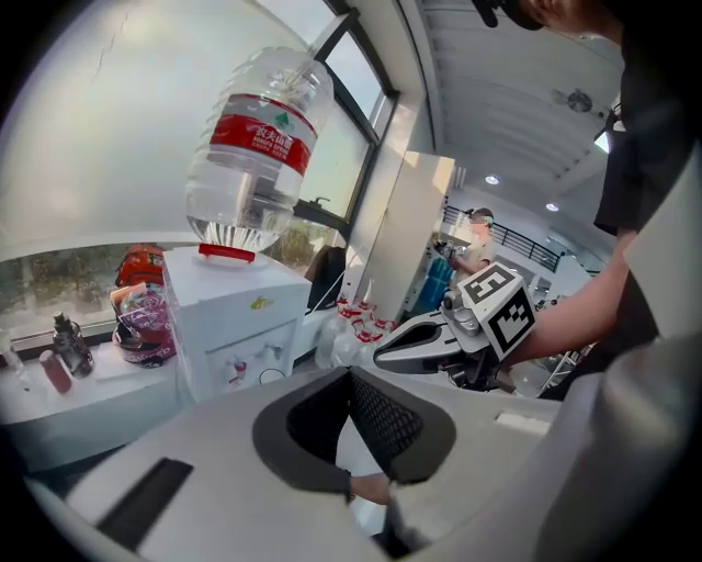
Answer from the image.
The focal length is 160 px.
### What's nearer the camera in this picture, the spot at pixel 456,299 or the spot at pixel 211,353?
the spot at pixel 456,299

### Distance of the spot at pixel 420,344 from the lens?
18.2 cm

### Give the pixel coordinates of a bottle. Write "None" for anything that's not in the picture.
255,154

